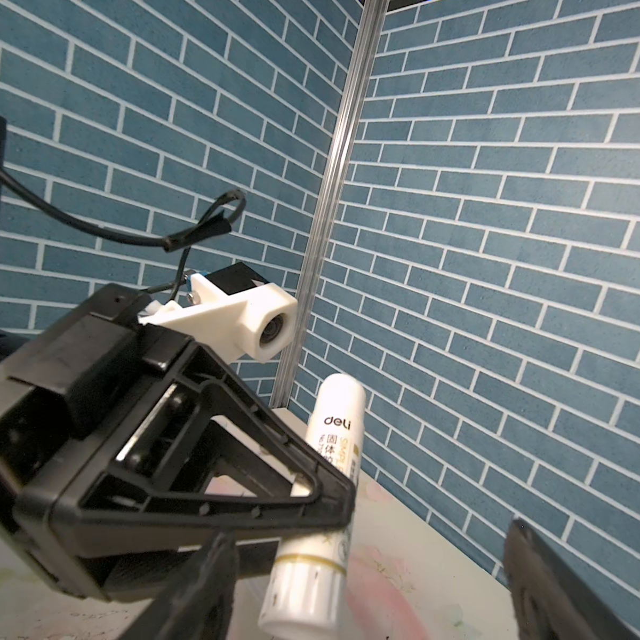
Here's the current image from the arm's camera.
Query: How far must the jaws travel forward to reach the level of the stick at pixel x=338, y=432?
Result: Looks like 2.1 in.
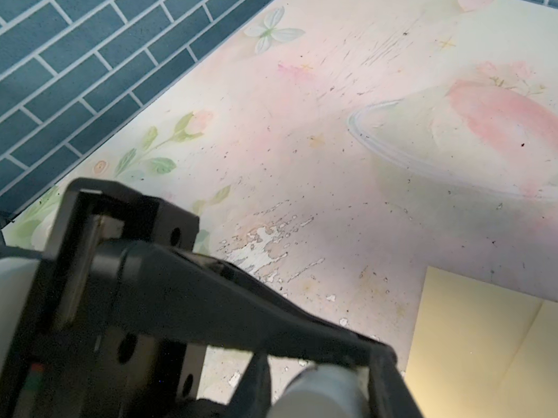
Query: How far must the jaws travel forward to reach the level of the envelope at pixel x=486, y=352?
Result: Looks like 5.1 in.
